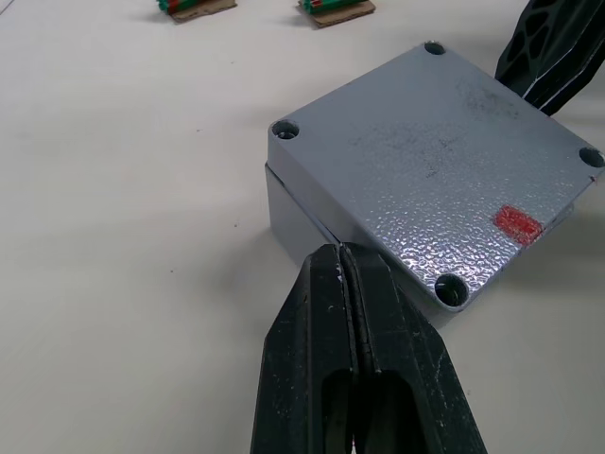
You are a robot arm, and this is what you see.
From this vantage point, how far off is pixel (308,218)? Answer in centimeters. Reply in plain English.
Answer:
The range from the camera to pixel (308,218) is 11.3 cm.
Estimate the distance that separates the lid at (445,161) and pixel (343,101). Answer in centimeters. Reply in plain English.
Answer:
The distance of the lid at (445,161) from pixel (343,101) is about 3.6 cm.
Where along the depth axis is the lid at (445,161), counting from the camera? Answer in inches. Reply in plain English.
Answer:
The distance from the camera to the lid at (445,161) is 4.1 in.
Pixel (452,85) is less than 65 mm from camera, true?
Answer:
no
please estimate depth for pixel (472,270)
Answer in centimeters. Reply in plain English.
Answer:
Pixel (472,270) sits 8.9 cm from the camera.
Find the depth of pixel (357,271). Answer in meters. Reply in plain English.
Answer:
The depth of pixel (357,271) is 0.080 m.
